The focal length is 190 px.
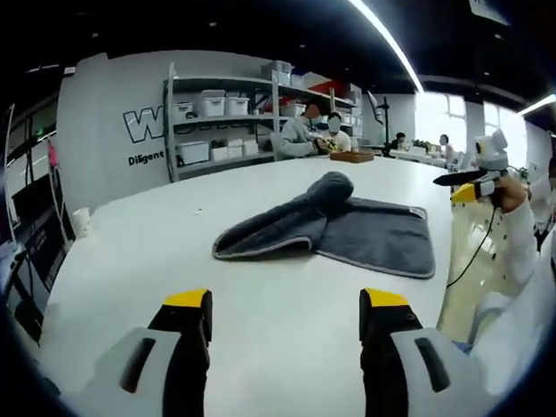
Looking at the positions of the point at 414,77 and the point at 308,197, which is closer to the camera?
the point at 308,197

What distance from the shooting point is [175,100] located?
2.024m

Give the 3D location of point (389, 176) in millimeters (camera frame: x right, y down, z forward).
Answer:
(581, -169, 855)

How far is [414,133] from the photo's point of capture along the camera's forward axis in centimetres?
438.6

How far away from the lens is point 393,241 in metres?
0.299

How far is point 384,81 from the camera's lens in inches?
153.24

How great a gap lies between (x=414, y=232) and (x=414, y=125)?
20.324ft

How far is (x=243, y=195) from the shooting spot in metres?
0.643

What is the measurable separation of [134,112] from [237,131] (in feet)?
5.591

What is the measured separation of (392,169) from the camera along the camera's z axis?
1058mm

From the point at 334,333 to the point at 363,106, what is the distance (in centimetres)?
632.0

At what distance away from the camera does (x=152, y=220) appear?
474 mm

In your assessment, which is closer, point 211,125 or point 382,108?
point 382,108

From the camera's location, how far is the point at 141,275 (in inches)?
9.91

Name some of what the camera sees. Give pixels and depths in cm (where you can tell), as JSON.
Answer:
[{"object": "white table", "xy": [137, 244], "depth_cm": 34.4}, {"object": "white cup", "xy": [81, 222]}, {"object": "dark grey towel", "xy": [377, 234], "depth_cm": 32.8}]

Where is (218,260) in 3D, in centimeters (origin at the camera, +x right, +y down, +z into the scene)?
(-10.3, 8.8, 30.4)

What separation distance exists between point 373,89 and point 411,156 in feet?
12.338

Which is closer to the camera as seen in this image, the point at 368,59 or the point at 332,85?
the point at 368,59
